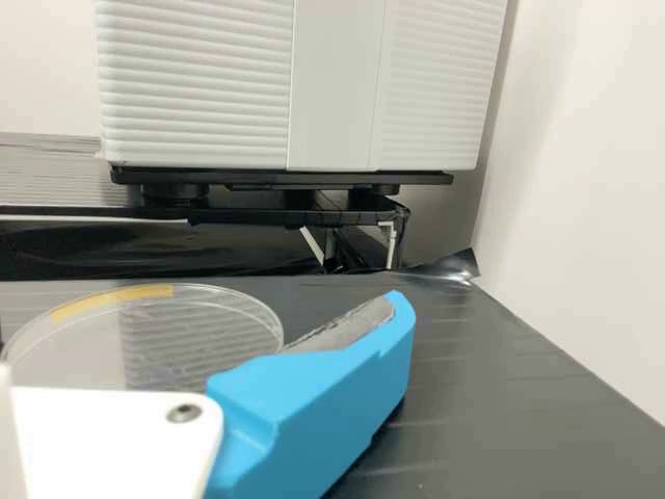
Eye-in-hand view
The spot at (555, 127) — depth?
0.435 m.
At what distance from the camera does the spot at (335, 200) appear?
0.489 m.
Report the point-to-point distance between the spot at (335, 200) and the spot at (627, 188).
0.259 m.
Please report the distance between the lens and the spot at (627, 188).
0.378 m.
The spot at (367, 195) is further than the spot at (238, 28) by how much?
0.167 m.
Depth to the spot at (5, 199), please.
0.426 m.
So how far away from us is the spot at (582, 102) in this picture?
0.411 m.
